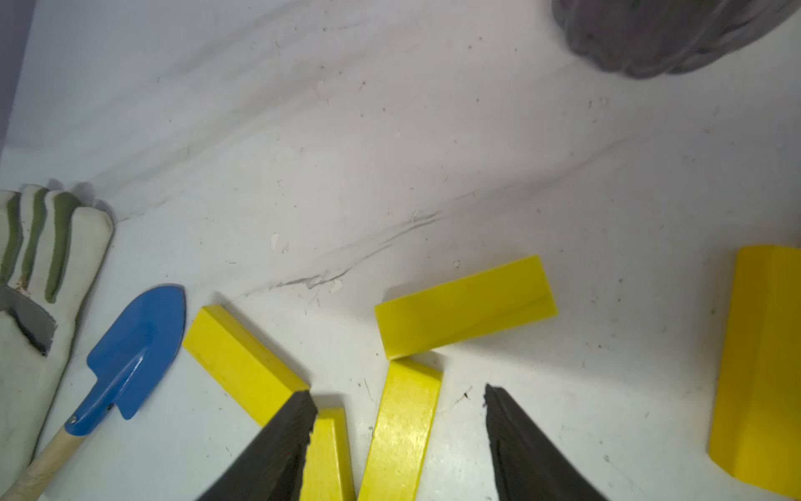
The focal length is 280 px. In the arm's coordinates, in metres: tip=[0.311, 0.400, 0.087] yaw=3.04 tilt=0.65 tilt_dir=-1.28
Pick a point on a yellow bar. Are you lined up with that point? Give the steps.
Yellow bar: pixel (326, 472)
Spot straight below the gripper: (431, 357)
Gap right in the image ~ -0.057 m
Gap up in the image ~ -0.060 m
Image right, in the arm's axes = (cos(yaw), sin(yaw)) = (cos(3.04), sin(3.04)) = (-0.995, 0.101)
Image up, in the arm's axes = (-sin(yaw), cos(yaw)) = (-0.101, -0.995)
Move = gap right * image right + gap up * image up = -0.057 * (-0.995, 0.101) + (-0.060) * (-0.101, -0.995) = (0.063, 0.054) m
Target = tip + move = (0.311, 0.400) + (0.063, 0.054) = (0.374, 0.454) m
Distance to move = sqrt(0.063**2 + 0.054**2) = 0.083 m
Lined up (within 0.02 m)? 0.083 >= 0.02, so no
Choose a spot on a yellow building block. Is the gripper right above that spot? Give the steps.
Yellow building block: pixel (502, 298)
Spot straight below the gripper: (431, 357)
Gap right in the image ~ 0.039 m
Gap up in the image ~ 0.032 m
Image right, in the arm's axes = (cos(yaw), sin(yaw)) = (cos(3.04), sin(3.04)) = (-0.995, 0.101)
Image up, in the arm's axes = (-sin(yaw), cos(yaw)) = (-0.101, -0.995)
Move = gap right * image right + gap up * image up = 0.039 * (-0.995, 0.101) + 0.032 * (-0.101, -0.995) = (-0.042, -0.028) m
Target = tip + move = (0.311, 0.400) + (-0.042, -0.028) = (0.269, 0.372) m
Distance to move = sqrt((-0.042)**2 + (-0.028)**2) = 0.050 m
Lined up (within 0.02 m)? 0.050 >= 0.02, so no
